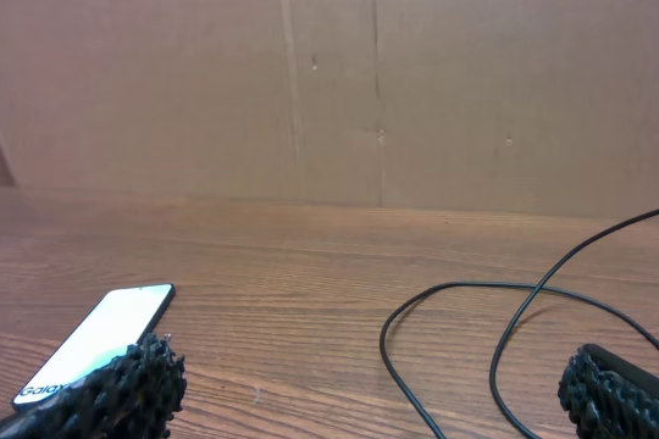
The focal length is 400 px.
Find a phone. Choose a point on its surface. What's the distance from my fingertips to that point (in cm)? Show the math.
Where the fingertips would meet: at (380, 363), depth ≈ 9.5 cm
Phone: at (126, 312), depth ≈ 41.2 cm
Ahead = object depth − fingertip depth = 41.2 − 9.5 = 31.7 cm
Right of the fingertips ≈ -26.8 cm
Down from the fingertips ≈ 6.5 cm
Straight-line distance = √(ahead² + right² + down²) = √(31.7² + (-26.8)² + 6.5²) = 42.0 cm
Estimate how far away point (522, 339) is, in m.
0.360
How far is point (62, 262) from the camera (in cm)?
53.5
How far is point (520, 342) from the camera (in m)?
0.357
